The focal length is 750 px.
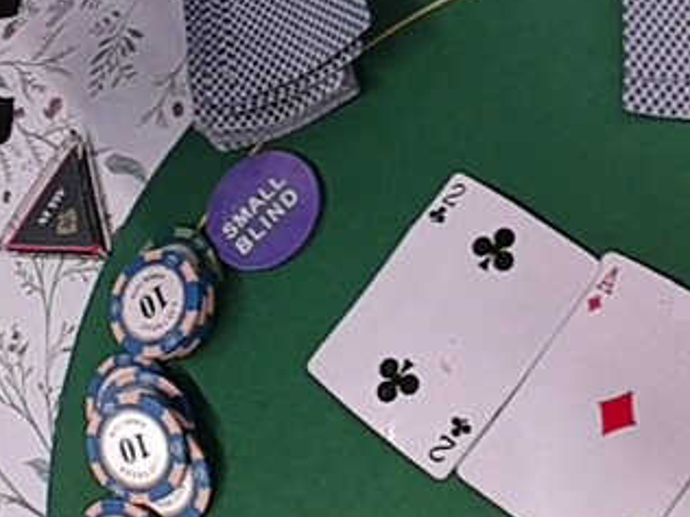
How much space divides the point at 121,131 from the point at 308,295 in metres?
0.129

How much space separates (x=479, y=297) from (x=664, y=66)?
10.2 centimetres

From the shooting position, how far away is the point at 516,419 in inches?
8.60

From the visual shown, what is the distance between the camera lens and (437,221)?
0.248m

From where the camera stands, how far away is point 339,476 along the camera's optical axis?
0.773 ft

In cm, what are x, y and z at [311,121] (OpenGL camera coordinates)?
(-1.3, 5.2, -28.0)

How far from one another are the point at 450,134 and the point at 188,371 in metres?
0.128

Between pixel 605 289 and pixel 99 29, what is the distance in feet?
0.898

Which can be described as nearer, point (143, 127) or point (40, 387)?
point (40, 387)

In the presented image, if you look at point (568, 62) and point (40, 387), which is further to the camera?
point (40, 387)

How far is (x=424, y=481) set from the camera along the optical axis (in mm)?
225

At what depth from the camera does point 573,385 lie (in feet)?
0.705

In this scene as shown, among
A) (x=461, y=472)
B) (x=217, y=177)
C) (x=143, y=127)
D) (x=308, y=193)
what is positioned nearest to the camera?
(x=461, y=472)

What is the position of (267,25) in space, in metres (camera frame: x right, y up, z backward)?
(-0.031, 0.091, -0.283)

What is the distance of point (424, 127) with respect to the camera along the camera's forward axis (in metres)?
0.262

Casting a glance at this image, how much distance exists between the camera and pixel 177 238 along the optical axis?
280 millimetres

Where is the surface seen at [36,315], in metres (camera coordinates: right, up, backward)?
(-0.135, -0.027, -0.308)

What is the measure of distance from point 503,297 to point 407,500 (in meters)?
0.071

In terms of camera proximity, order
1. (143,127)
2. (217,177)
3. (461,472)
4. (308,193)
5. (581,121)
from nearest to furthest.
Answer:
(461,472) < (581,121) < (308,193) < (217,177) < (143,127)

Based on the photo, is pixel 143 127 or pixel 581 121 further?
pixel 143 127

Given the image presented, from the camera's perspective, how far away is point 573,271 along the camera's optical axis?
0.226 meters

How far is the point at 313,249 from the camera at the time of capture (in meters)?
0.264

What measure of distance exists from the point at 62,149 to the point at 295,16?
128 mm
